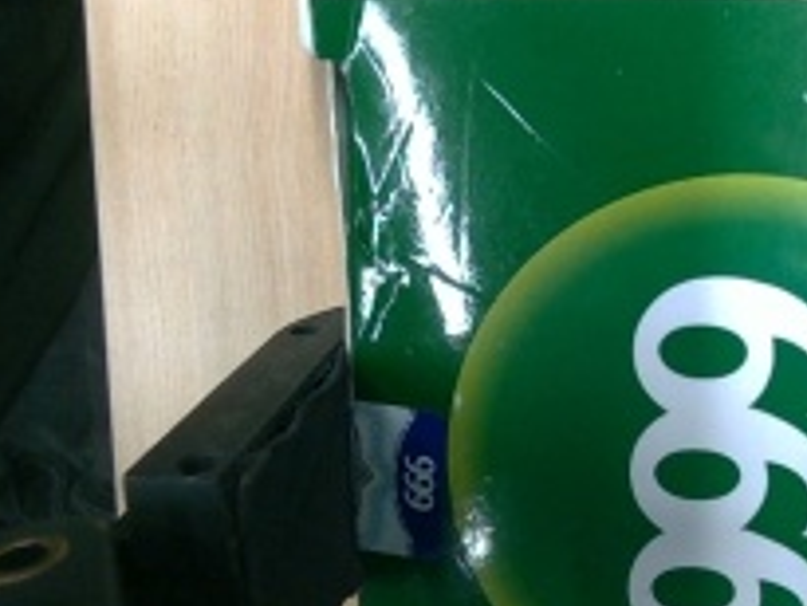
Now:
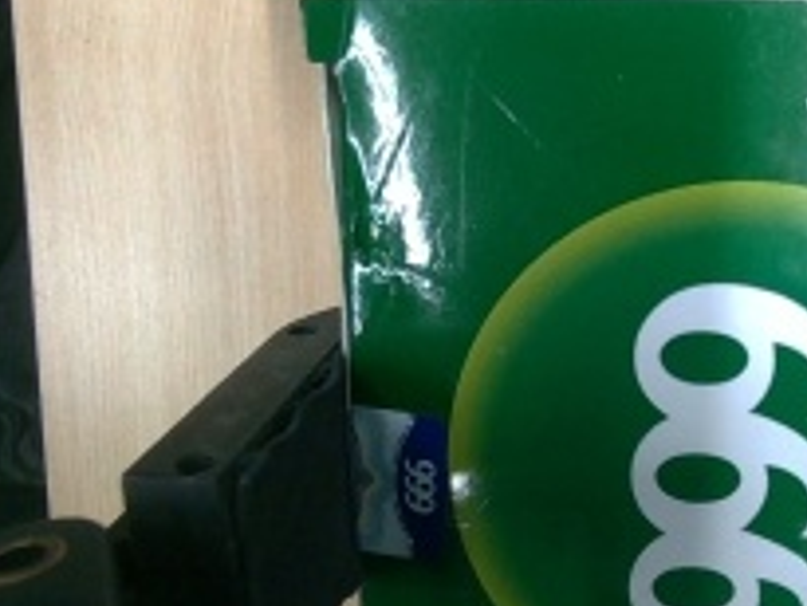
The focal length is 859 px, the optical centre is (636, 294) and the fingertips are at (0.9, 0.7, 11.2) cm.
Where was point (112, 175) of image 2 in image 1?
[177, 244]
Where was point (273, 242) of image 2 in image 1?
[318, 298]
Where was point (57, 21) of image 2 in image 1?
[128, 112]
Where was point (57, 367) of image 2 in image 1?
[128, 418]
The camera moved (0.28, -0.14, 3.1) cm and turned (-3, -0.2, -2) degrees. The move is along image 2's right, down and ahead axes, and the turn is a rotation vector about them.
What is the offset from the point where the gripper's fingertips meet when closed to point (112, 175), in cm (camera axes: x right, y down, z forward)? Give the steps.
Match in image 1: (177, 244)
Lens distortion: small
Without the rotation = (177, 244) rotated by (3, 0.2, 2) degrees = (181, 183)
Parallax in x = 181 - 112 = 69 px
Pixels from centre = 181 - 636 = -455 px
Depth = (focal length · move right - pixels from centre · move ahead) / parallax = (859 · 0.28 - (-455) · 3.1) / 69 = (240.52 - (-1410.5)) / 69 = 1651.02 / 69 = 23.9 cm
Right of the camera ≈ -14.7 cm
Down from the camera ≈ -3.4 cm
Offset = (right, down, depth) - fingertips = (-14.7, -3.4, 23.9) - (0.9, 0.7, 11.2) = (-15.6, -4.1, 12.7) cm
Between the fingers? no
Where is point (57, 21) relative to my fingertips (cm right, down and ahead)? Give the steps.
Match in image 1: (128, 112)
Lens distortion: small
Without the rotation = (128, 112) rotated by (3, 0.2, 2) degrees = (133, 47)
Parallax in x = 133 - 57 = 76 px
Pixels from centre = 133 - 636 = -503 px
Depth = (focal length · move right - pixels from centre · move ahead) / parallax = (859 · 0.28 - (-503) · 3.1) / 76 = (240.52 - (-1559.3)) / 76 = 1799.82 / 76 = 23.7 cm
Right of the camera ≈ -16.2 cm
Down from the camera ≈ -7.6 cm
Offset = (right, down, depth) - fingertips = (-16.2, -7.6, 23.7) - (0.9, 0.7, 11.2) = (-17.1, -8.3, 12.5) cm
Between the fingers? no
